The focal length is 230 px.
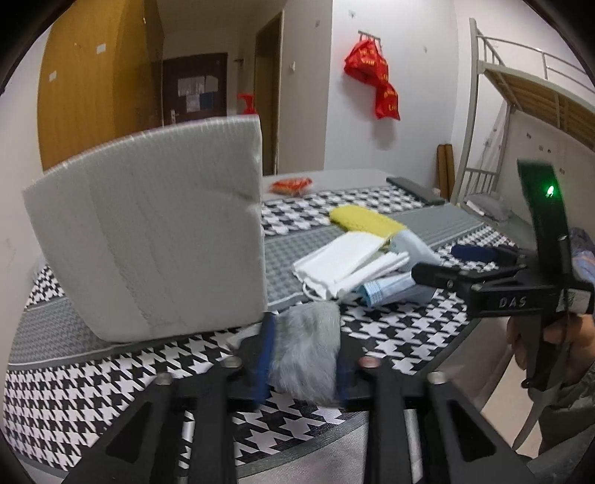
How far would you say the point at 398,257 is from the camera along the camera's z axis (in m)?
0.246

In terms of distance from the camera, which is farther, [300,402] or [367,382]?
[300,402]

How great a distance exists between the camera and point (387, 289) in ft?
0.634

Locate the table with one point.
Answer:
(112, 380)

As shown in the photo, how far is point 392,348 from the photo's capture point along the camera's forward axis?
0.572 feet

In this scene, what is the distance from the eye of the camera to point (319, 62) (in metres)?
1.080

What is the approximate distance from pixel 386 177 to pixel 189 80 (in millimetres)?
3625

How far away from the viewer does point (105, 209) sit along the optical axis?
0.094 meters

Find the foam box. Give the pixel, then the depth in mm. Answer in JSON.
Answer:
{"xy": [156, 238], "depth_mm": 119}

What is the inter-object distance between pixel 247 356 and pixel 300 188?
1.284ft

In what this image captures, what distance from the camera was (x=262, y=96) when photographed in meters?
2.188

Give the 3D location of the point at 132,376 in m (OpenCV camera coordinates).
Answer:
(-0.139, 0.098, 0.134)

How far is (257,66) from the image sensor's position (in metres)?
1.932

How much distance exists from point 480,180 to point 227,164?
2.180 metres

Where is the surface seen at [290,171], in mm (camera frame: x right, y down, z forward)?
(-76, -763, 1887)

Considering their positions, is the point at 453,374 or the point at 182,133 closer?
the point at 182,133

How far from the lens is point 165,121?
261.7cm

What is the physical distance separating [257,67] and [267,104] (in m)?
0.512

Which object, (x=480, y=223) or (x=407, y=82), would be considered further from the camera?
(x=407, y=82)
